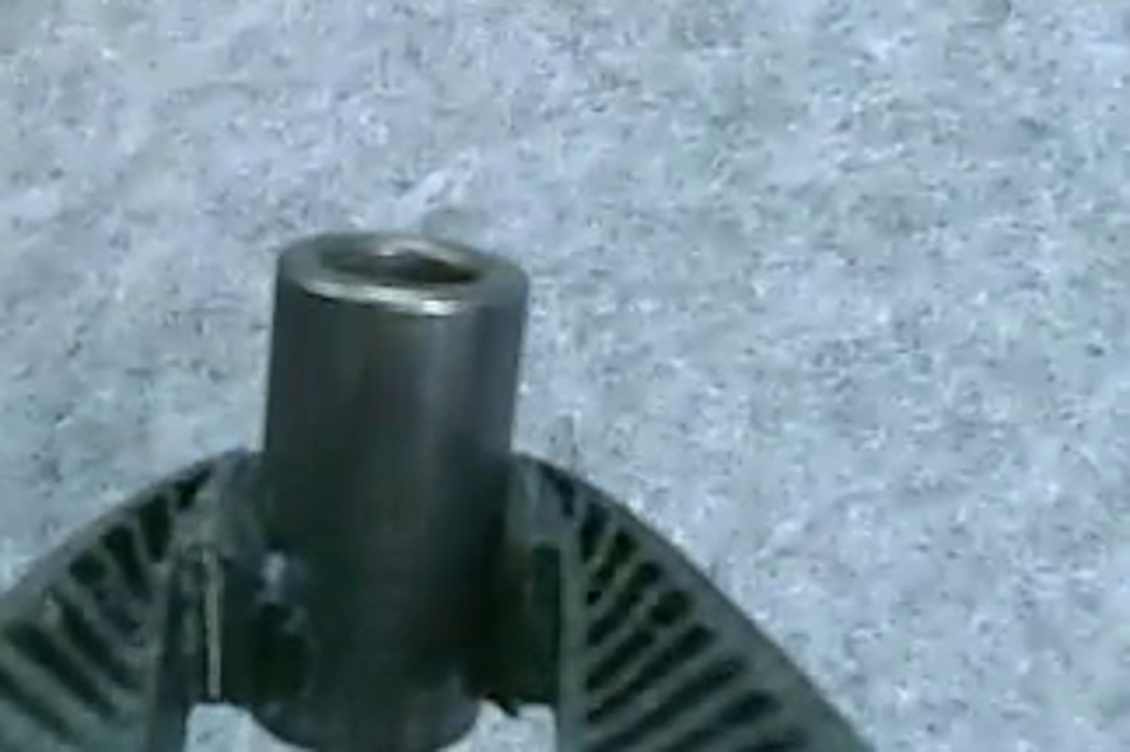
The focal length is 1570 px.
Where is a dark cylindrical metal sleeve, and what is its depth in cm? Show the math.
Position in the image: (386, 477)
Opposite edges: (261, 486), (504, 509)
Size in pixels = sqrt((504 - 261)**2 + (509 - 486)**2) = 244 px
Actual size ~ 1.9 cm
Distance from the camera = focal length * actual size / size in pixels = 1570 * 1.9 / 244 = 12.2 cm
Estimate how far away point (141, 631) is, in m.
0.10
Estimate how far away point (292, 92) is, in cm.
21.6
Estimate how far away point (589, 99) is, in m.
0.21
